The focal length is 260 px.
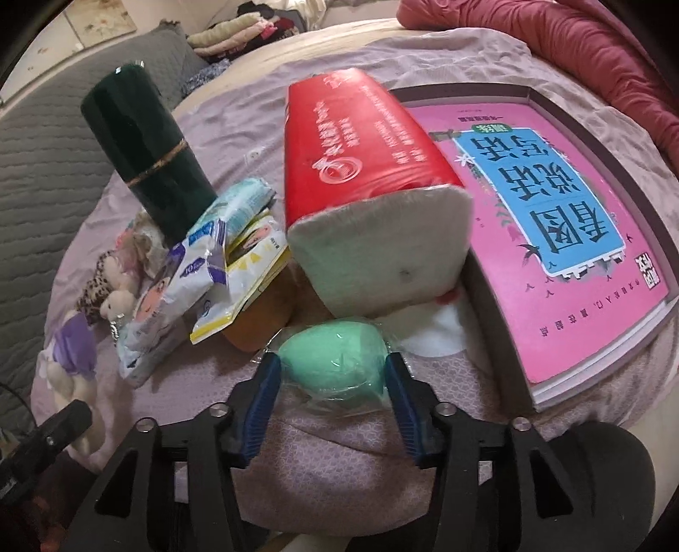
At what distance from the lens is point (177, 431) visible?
6.4cm

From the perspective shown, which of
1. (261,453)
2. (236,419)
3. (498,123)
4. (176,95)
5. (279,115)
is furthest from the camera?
(176,95)

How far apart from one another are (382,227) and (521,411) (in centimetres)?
10.5

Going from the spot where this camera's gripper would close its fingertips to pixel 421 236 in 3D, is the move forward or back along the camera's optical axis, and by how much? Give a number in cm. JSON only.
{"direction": "back", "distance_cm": 3.0}

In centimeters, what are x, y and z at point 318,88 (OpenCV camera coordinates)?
(-1.2, -14.3, 14.6)

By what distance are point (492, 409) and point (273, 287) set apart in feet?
0.456

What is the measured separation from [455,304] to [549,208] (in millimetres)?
120

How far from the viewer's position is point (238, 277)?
13.5cm

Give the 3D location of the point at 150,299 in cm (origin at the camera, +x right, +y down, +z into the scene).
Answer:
(-11.4, 0.6, 13.2)

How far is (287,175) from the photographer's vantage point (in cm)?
10.4

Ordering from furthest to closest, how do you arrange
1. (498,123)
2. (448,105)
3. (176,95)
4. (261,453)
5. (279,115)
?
1. (176,95)
2. (279,115)
3. (448,105)
4. (498,123)
5. (261,453)

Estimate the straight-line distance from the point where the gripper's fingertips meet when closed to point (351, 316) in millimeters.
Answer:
30

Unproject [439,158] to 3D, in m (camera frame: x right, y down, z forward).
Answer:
(0.040, -0.051, 0.087)

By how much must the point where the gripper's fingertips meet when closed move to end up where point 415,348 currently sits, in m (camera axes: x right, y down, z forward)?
(0.043, -0.005, 0.007)

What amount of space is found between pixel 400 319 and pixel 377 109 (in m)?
0.117

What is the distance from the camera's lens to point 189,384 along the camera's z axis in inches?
6.23

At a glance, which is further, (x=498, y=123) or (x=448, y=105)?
(x=448, y=105)

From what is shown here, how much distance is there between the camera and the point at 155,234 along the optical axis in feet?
0.613

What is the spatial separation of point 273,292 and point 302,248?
0.054 m

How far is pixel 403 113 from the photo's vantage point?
0.108 m

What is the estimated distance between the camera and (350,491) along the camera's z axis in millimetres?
117

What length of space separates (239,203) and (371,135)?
131 millimetres

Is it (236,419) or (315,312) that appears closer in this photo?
(236,419)

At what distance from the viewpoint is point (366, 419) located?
125mm

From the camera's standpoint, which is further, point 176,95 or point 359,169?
point 176,95

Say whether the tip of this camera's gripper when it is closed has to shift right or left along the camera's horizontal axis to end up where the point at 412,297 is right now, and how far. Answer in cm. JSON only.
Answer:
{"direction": "right", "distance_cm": 4.2}

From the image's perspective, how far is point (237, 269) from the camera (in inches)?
5.43
